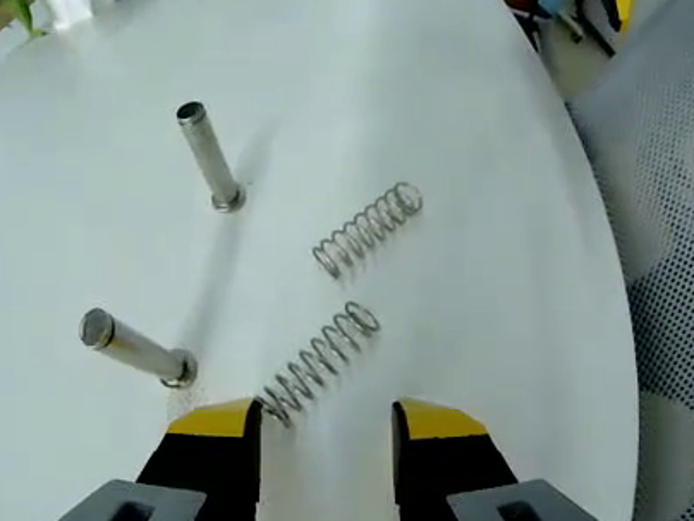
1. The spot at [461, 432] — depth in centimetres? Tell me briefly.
9.0 cm or so.
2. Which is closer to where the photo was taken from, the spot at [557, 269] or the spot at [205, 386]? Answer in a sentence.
The spot at [205, 386] is in front.
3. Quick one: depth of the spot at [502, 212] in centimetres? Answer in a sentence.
It's about 16.6 cm away.
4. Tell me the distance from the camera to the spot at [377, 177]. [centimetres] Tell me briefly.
17.5 cm.
